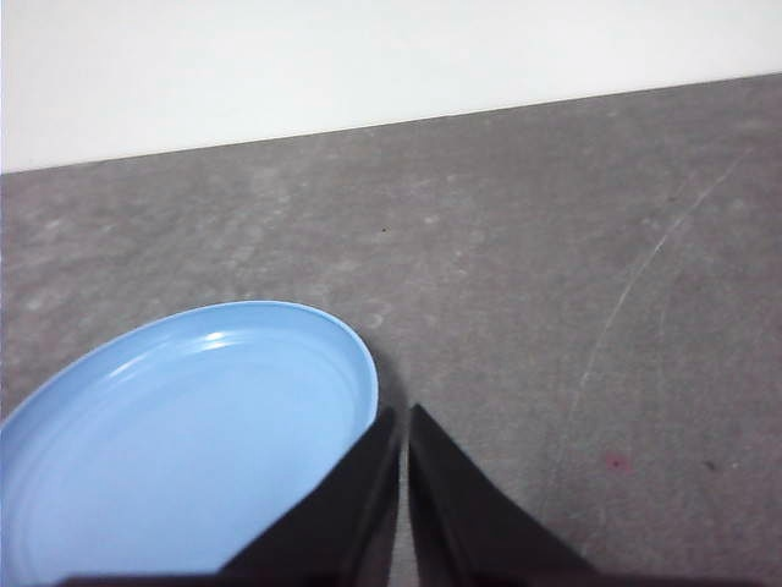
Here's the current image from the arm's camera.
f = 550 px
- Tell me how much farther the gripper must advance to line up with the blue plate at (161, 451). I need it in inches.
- 5.4 inches
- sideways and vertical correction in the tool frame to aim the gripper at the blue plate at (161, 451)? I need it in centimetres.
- 12.6 centimetres left, 11.1 centimetres down
